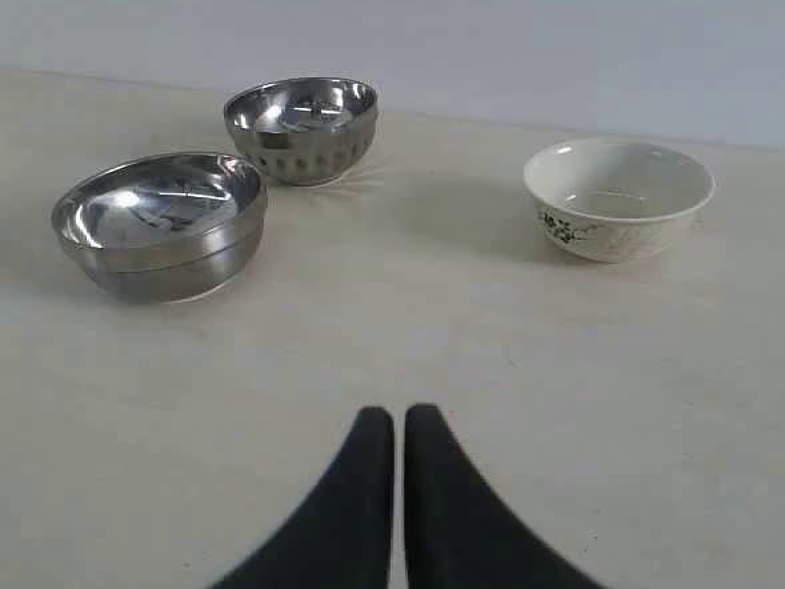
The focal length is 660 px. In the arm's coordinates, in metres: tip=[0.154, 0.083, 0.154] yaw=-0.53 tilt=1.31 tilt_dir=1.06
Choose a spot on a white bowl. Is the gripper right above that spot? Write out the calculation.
White bowl: at (619, 197)
Where the gripper would land: below the image
Gap right in the image ~ 0.162 m
Gap up in the image ~ 0.376 m
Image right, in the arm's axes = (cos(yaw), sin(yaw)) = (cos(-0.53), sin(-0.53)) = (0.863, -0.506)
Image up, in the arm's axes = (-sin(yaw), cos(yaw)) = (0.506, 0.863)
Move = gap right * image right + gap up * image up = 0.162 * (0.863, -0.506) + 0.376 * (0.506, 0.863) = (0.330, 0.243) m
Target = tip + move = (0.154, 0.083) + (0.330, 0.243) = (0.484, 0.326) m
Distance to move = sqrt(0.330**2 + 0.243**2) = 0.410 m
Lined up (within 0.02 m)? 0.410 >= 0.02, so no
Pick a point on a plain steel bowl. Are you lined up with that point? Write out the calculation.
Plain steel bowl: at (159, 223)
Where the gripper would land: below the image
Gap right in the image ~ -0.182 m
Gap up in the image ~ 0.335 m
Image right, in the arm's axes = (cos(yaw), sin(yaw)) = (cos(-0.53), sin(-0.53)) = (0.863, -0.506)
Image up, in the arm's axes = (-sin(yaw), cos(yaw)) = (0.506, 0.863)
Move = gap right * image right + gap up * image up = -0.182 * (0.863, -0.506) + 0.335 * (0.506, 0.863) = (0.012, 0.381) m
Target = tip + move = (0.154, 0.083) + (0.012, 0.381) = (0.166, 0.464) m
Distance to move = sqrt(0.012**2 + 0.381**2) = 0.381 m
Lined up (within 0.02 m)? 0.381 >= 0.02, so no
